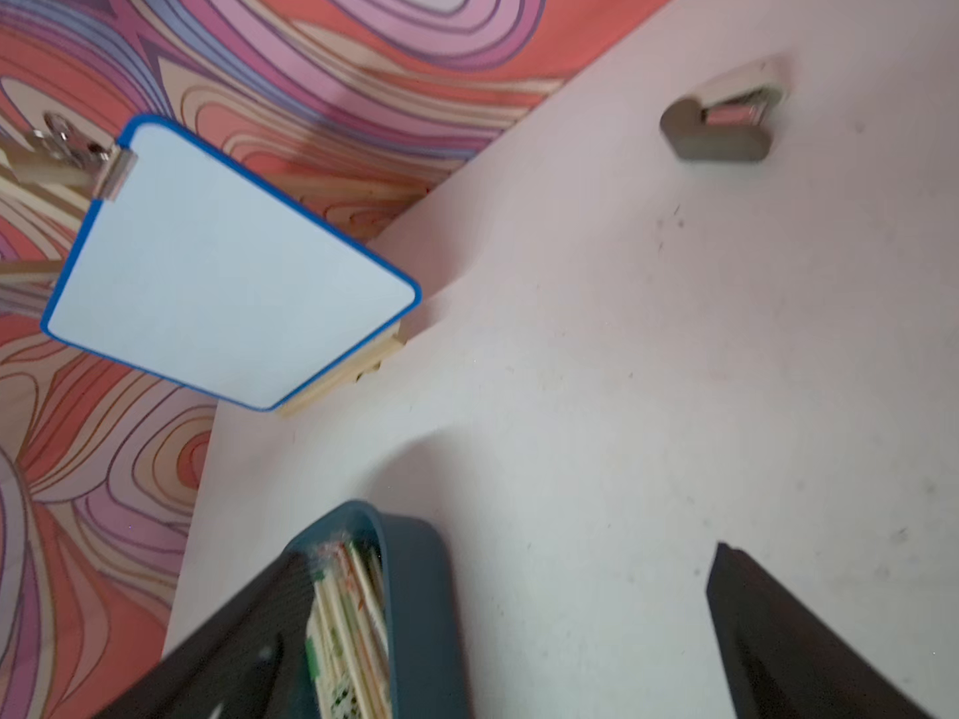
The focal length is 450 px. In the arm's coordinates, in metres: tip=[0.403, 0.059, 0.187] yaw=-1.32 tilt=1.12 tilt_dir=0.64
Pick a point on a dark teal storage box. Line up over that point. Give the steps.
Dark teal storage box: pixel (428, 673)
Where the gripper would land: (745, 587)
Offset right in the image ≈ -0.188 m
Offset up in the image ≈ -0.044 m
Image right, in the arm's axes = (cos(yaw), sin(yaw)) = (cos(-1.32), sin(-1.32)) = (0.248, -0.969)
Image up, in the arm's axes = (-sin(yaw), cos(yaw)) = (0.969, 0.248)
Move = offset right * image right + offset up * image up = -0.188 * (0.248, -0.969) + (-0.044) * (0.969, 0.248) = (-0.089, 0.171) m
Target = tip + move = (0.403, 0.059) + (-0.089, 0.171) = (0.314, 0.230) m
Distance to move = sqrt((-0.089)^2 + 0.171^2) = 0.193 m
Already lined up (within 0.02 m)? 0.193 >= 0.02, so no
